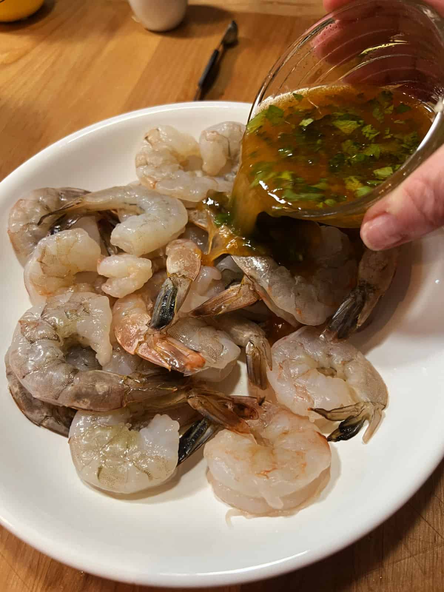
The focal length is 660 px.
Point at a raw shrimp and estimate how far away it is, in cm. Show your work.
Pixel: (64, 376)
Opposite edges: (18, 324), (158, 395)
Apparent span = sqrt((158 - 18)^2 + (395 - 324)^2) = 157 px
True span: about 6.2 cm
Distance from the camera = focal length * true span / apparent span = 660 * 6.2 / 157 = 26.1 cm
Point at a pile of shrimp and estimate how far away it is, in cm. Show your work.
Pixel: (189, 334)
Opposite edges: (11, 216), (366, 438)
Apparent span = sqrt((366 - 11)^2 + (438 - 216)^2) = 419 px
True span: about 17.2 cm
Distance from the camera = focal length * true span / apparent span = 660 * 17.2 / 419 = 27.1 cm
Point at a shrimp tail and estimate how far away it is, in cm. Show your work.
Pixel: (225, 409)
Opposite edges: (188, 398), (256, 419)
Apparent span = sqrt((256 - 188)^2 + (419 - 398)^2) = 71 px
True span: about 2.8 cm
Distance from the camera = focal length * true span / apparent span = 660 * 2.8 / 71 = 26.0 cm
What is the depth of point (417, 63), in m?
0.278
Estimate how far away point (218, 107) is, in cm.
35.8
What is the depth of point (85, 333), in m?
0.268
